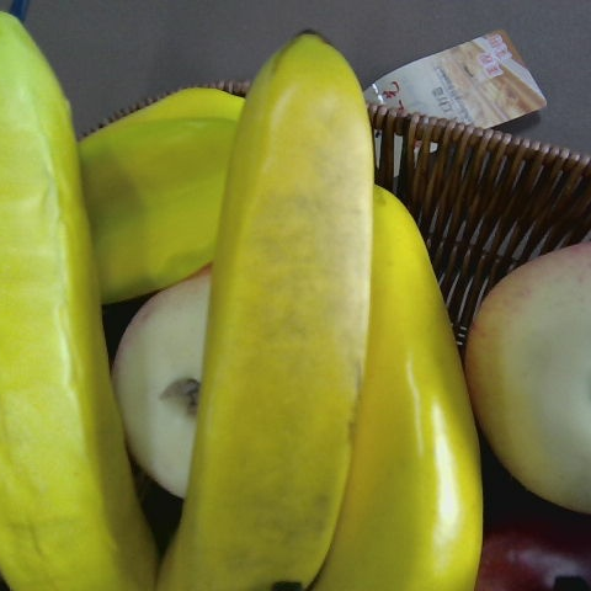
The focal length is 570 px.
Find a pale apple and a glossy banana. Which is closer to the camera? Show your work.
Pale apple: pixel (156, 368), depth ≈ 16.5 cm
Glossy banana: pixel (288, 325), depth ≈ 12.1 cm
Depths: 12.1 < 16.5
Closer: glossy banana
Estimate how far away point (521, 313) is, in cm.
16.1
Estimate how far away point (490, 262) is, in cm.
22.4
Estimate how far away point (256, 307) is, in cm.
12.1
